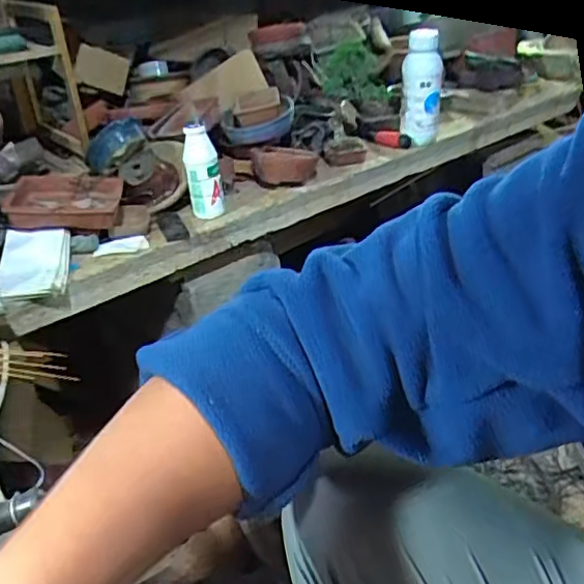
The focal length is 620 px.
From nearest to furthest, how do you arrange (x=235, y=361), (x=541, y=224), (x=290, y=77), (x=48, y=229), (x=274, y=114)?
(x=541, y=224)
(x=235, y=361)
(x=48, y=229)
(x=274, y=114)
(x=290, y=77)

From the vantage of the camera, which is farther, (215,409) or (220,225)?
(220,225)

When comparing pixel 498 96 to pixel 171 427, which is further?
pixel 498 96

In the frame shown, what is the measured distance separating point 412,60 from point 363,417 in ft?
2.73

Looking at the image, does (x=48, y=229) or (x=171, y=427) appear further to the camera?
(x=48, y=229)

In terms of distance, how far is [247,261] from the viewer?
1032 mm

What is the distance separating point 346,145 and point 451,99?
29.9 cm

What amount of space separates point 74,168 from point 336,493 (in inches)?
30.24

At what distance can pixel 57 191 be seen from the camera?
3.045 ft

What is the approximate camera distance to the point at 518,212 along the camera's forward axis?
11.74 inches

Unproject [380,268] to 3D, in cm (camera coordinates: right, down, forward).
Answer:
(4.8, -1.3, 33.6)

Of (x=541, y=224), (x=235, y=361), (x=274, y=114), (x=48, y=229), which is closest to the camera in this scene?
(x=541, y=224)

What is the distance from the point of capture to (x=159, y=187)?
3.069ft

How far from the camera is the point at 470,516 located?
41.0 centimetres

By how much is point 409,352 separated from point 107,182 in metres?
0.72

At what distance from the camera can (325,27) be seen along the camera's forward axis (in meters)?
1.25

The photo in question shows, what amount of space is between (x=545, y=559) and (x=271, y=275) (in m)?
0.26

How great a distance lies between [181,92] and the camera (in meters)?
1.12

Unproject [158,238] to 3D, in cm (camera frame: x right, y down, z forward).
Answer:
(-19.0, -7.6, 87.9)

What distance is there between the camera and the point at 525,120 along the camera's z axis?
4.217 ft

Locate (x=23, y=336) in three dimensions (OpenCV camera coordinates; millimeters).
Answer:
(-357, 58, 820)

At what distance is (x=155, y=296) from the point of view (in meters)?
0.96

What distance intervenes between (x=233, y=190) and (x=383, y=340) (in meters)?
0.71
